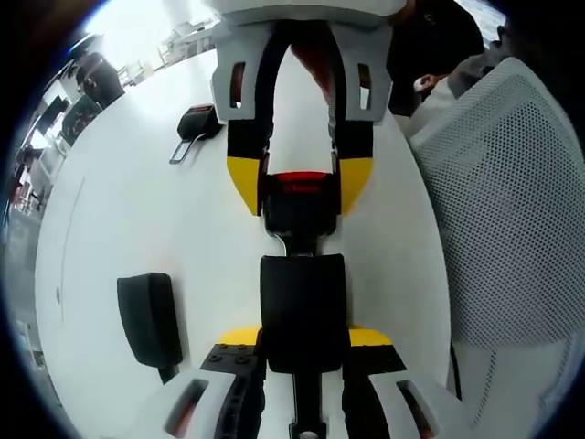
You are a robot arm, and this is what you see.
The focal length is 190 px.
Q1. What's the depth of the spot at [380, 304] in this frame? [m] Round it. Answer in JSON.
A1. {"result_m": 0.12}

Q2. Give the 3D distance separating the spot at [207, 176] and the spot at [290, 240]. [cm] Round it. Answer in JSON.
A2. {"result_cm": 10}

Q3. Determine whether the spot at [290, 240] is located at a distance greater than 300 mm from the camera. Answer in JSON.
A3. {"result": false}

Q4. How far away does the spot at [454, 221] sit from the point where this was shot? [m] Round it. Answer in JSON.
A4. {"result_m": 0.14}

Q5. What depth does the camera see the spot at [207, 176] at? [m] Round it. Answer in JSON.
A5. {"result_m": 0.15}

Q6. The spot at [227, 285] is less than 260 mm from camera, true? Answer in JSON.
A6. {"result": true}

